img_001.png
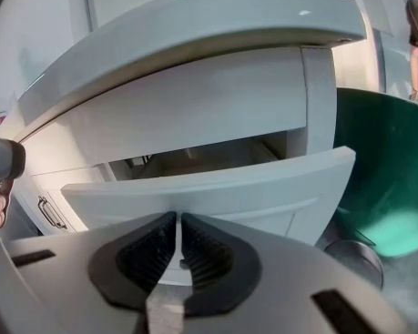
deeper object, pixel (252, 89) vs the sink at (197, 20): pixel (252, 89)
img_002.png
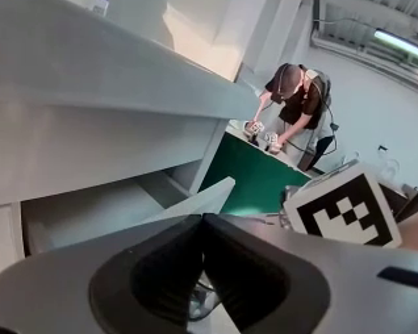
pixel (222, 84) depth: 21.4 cm
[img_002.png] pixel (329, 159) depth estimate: 339.2 cm
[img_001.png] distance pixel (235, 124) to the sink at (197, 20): 10.0 cm
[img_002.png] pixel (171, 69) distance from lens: 13.6 cm
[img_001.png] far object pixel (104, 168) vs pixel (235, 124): pixel (104, 168)
